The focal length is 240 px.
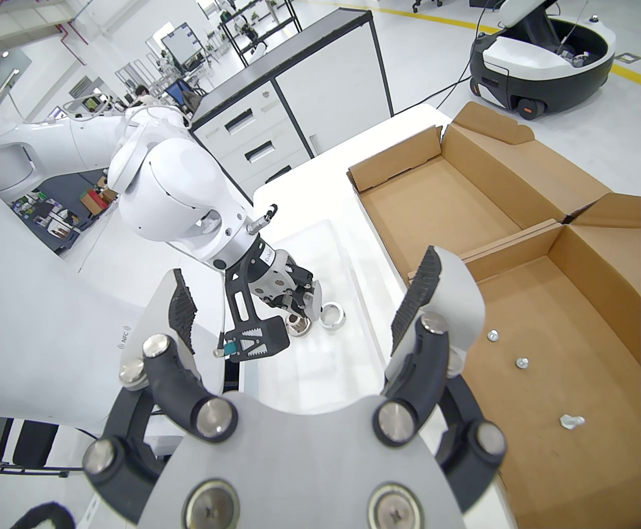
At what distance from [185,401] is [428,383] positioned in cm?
6.4

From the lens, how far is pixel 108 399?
1.131 feet

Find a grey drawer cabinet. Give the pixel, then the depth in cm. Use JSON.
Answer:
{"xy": [280, 114], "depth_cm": 92.6}

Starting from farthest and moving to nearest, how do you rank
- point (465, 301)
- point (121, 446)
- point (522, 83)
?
point (522, 83) → point (465, 301) → point (121, 446)

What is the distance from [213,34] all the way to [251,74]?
16.376 feet

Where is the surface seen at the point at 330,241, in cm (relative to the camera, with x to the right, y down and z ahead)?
(4.8, -3.2, 53.9)

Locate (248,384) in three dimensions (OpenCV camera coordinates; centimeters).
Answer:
(-10.9, 23.4, 43.3)

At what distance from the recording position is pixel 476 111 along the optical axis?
19.14 inches

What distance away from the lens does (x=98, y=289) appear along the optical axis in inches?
15.88

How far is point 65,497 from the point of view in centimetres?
125.4

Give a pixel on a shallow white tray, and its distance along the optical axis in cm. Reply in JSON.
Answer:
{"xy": [358, 295], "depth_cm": 43.0}

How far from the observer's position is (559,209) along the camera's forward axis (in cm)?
29.9

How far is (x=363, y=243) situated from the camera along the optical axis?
0.494 meters

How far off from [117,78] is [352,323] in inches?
272.53

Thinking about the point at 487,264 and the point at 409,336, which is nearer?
the point at 409,336

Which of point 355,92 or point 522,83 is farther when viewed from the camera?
point 522,83

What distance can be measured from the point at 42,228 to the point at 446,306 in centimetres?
510.4

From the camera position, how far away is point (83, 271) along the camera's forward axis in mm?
3066

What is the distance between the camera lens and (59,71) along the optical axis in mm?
4189
